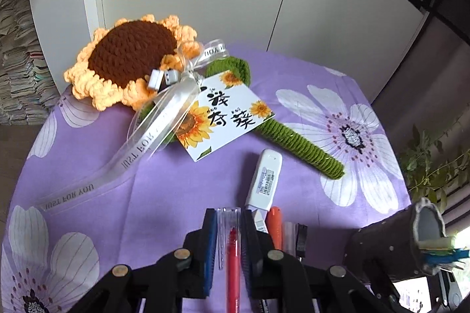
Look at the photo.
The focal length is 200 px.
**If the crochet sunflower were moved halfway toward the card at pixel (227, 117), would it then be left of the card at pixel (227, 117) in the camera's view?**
yes

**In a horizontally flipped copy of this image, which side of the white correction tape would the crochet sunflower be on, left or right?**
right

